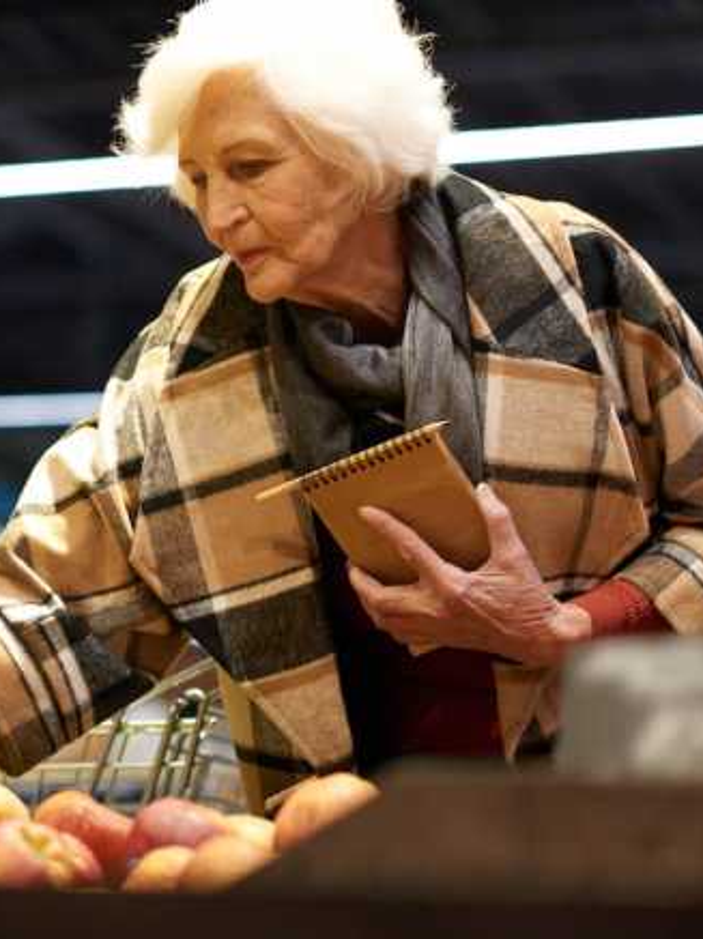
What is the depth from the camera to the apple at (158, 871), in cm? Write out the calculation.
Opposite edges: (122, 889), (194, 851)
True span parallel to the image plane ≈ 4.5 cm
Span in the image = √((194 - 122)² + (889 - 851)²) = 81 px
Focal length ≈ 3540 px
Depth = focal length × true span / span in the image = 3540 × 4.5 / 81 = 196.7 cm
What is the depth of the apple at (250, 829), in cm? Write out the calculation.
Opposite edges: (225, 818), (275, 838)
True span parallel to the image plane ≈ 3.0 cm
Span in the image = √((275 - 225)² + (838 - 818)²) = 54 px
Depth = focal length × true span / span in the image = 3540 × 3.0 / 54 = 196.7 cm
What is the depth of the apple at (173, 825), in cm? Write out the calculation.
Opposite edges: (132, 834), (226, 816)
True span parallel to the image plane ≈ 5.6 cm
Span in the image = √((226 - 132)² + (834 - 816)²) = 96 px
Depth = focal length × true span / span in the image = 3540 × 5.6 / 96 = 206.5 cm
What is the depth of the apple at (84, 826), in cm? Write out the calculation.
Opposite edges: (42, 800), (126, 874)
True span parallel to the image plane ≈ 6.8 cm
Span in the image = √((126 - 42)² + (874 - 800)²) = 112 px
Depth = focal length × true span / span in the image = 3540 × 6.8 / 112 = 214.9 cm
